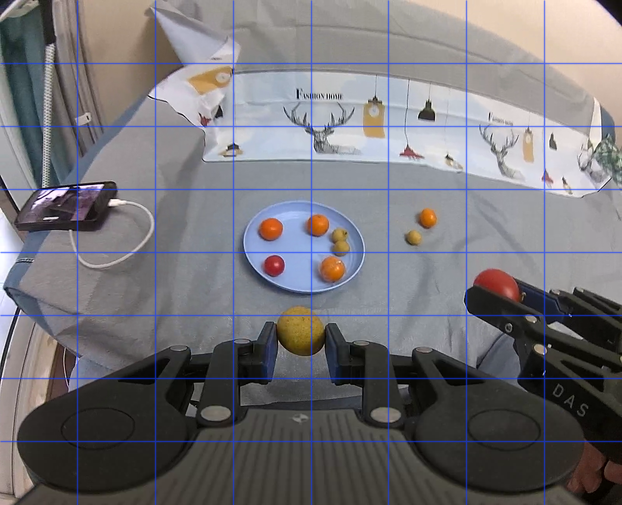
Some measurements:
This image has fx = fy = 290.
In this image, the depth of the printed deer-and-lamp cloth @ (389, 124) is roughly 73.8 cm.
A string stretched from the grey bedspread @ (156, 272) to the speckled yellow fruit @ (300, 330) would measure 30.8 cm.
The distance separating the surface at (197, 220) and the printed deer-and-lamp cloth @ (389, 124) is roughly 58.8 cm.
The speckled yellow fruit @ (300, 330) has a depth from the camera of 13.3 cm.
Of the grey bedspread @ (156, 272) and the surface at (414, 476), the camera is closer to the surface at (414, 476).
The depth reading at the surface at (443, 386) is 6.9 cm.
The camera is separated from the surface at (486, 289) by 14.5 cm.
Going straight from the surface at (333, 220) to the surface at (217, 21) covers 59.6 cm.
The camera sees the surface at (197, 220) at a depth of 50.9 cm.
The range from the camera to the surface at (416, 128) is 74.0 cm.
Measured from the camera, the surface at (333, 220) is 51.9 cm away.
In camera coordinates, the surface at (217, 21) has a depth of 51.9 cm.
